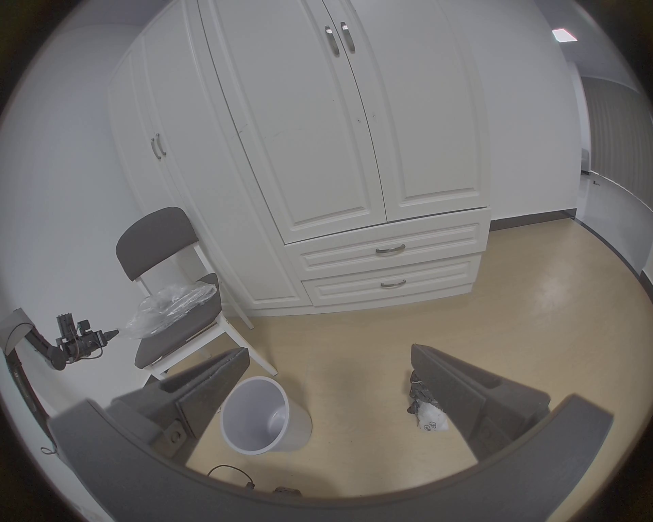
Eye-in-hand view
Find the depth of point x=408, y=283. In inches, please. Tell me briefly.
The camera is separated from point x=408, y=283 by 28.4in.
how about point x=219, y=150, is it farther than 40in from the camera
No.
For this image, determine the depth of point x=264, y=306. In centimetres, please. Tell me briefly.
In this image, the depth of point x=264, y=306 is roughly 95.1cm.
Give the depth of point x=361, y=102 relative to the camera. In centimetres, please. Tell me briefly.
From the lens, point x=361, y=102 is about 38.5cm away.
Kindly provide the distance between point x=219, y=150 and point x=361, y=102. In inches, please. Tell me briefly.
A string stretched from point x=219, y=150 to point x=361, y=102 would measure 19.4in.
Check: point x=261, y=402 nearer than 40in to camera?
Yes.
